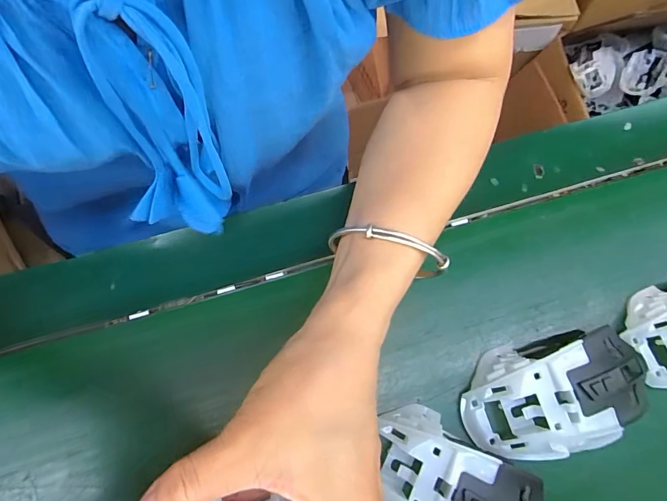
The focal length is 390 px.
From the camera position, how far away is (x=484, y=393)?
0.790 ft

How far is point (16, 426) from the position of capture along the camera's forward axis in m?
0.24

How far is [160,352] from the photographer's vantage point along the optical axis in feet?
1.00

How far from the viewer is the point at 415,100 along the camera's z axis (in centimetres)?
24.8

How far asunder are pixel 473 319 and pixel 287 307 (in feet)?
0.47

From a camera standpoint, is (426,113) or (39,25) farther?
(426,113)

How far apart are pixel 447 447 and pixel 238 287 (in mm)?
165

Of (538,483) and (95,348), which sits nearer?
(538,483)

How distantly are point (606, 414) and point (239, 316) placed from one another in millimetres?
256

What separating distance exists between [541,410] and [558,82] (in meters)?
0.76

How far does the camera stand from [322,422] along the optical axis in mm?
151

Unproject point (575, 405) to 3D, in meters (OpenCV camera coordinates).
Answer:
(0.137, 0.088, 0.221)

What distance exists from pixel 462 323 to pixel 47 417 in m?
0.28

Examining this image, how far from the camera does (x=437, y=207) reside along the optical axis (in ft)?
0.72

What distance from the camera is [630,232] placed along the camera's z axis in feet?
0.96

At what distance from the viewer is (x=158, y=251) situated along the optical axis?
279 mm

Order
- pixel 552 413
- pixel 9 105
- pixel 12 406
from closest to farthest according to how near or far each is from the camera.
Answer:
1. pixel 9 105
2. pixel 552 413
3. pixel 12 406

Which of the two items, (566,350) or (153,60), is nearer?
(153,60)

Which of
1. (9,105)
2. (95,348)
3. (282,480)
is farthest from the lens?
(95,348)

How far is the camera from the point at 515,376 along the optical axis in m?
0.23

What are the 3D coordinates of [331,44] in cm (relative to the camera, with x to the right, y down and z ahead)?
(-0.1, -10.2, 19.5)

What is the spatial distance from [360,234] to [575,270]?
17.7 cm

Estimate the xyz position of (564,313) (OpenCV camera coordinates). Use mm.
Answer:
(160, 44, 272)
